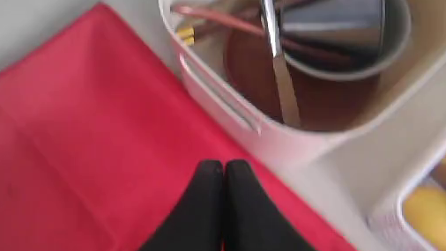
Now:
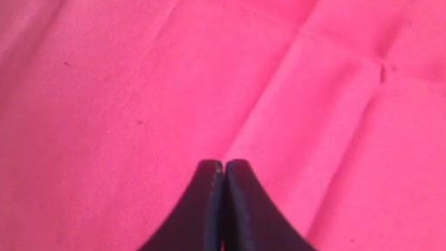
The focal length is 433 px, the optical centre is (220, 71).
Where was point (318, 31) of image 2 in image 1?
out of view
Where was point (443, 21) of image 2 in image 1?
out of view
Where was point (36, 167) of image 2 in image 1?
out of view
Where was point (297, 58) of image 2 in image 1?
out of view
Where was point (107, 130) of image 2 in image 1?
out of view
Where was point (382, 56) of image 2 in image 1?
out of view
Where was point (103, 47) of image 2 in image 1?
out of view
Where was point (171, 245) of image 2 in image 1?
on the gripper
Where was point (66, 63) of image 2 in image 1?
out of view
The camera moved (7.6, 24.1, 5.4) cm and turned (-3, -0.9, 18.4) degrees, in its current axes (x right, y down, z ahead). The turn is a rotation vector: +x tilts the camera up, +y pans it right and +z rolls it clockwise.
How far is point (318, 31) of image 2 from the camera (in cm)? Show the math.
Same point in image 1: out of view, so can't triangulate
Depth by eye: about 25.7 cm
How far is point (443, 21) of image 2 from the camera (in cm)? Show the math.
Same point in image 1: out of view, so can't triangulate
Depth by eye: about 24.9 cm
